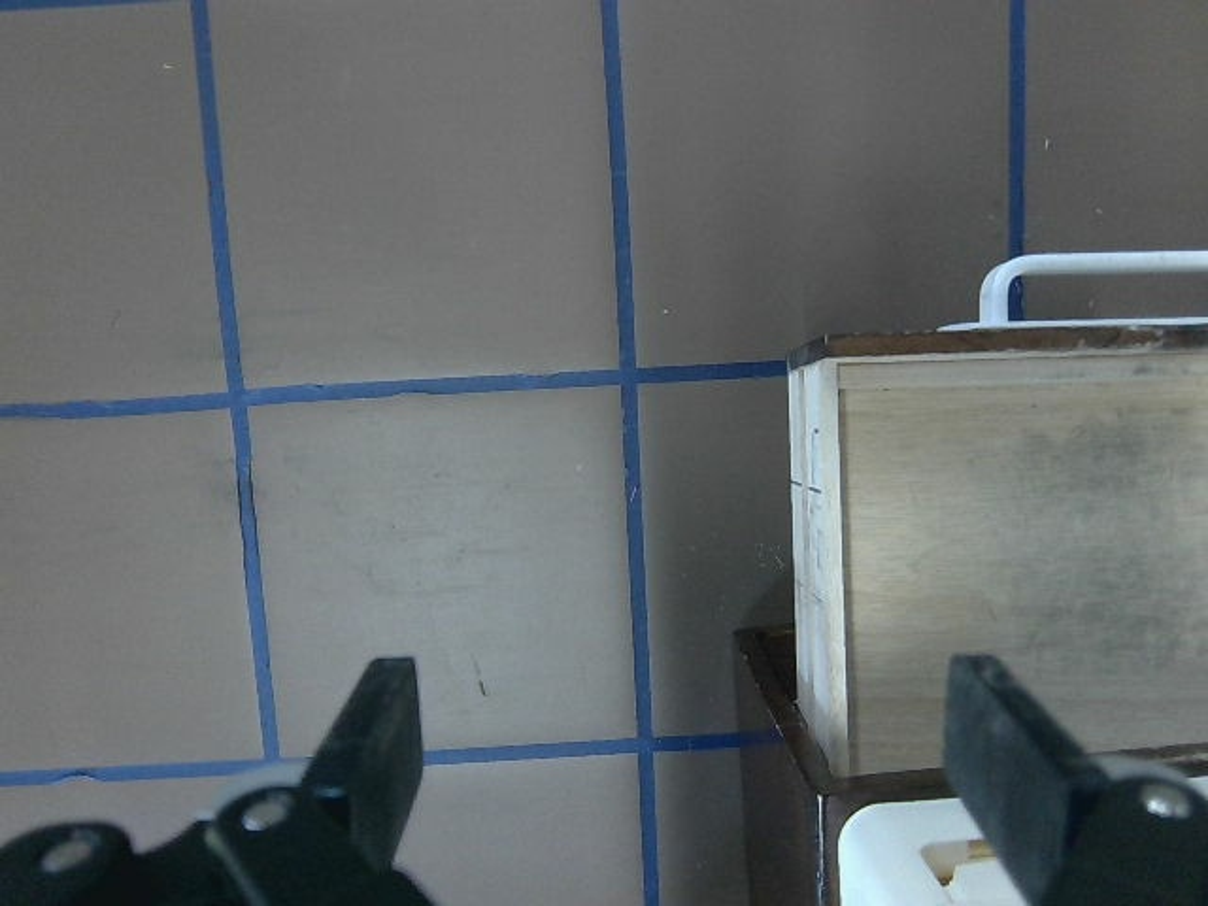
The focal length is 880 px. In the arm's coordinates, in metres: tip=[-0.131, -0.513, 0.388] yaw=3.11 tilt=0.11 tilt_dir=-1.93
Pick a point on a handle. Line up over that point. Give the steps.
Handle: pixel (1080, 263)
Spot straight below the gripper: (630, 449)
Error right in the image ≈ 0.196 m
Error up in the image ≈ 0.095 m
Image right, in the arm's axes = (cos(yaw), sin(yaw)) = (cos(3.11), sin(3.11)) = (-1.000, 0.032)
Image up, in the arm's axes = (-sin(yaw), cos(yaw)) = (-0.032, -1.000)
Move = error right × image right + error up × image up = 0.196 × (-1.000, 0.032) + 0.095 × (-0.032, -1.000) = (-0.199, -0.089) m
Goal = tip + move = (-0.131, -0.513) + (-0.199, -0.089) = (-0.330, -0.602) m
Length of the move = √((-0.199)² + (-0.089)²) = 0.218 m
Lined up to begin with (within 0.02 m)? 0.218 ≥ 0.02, so no
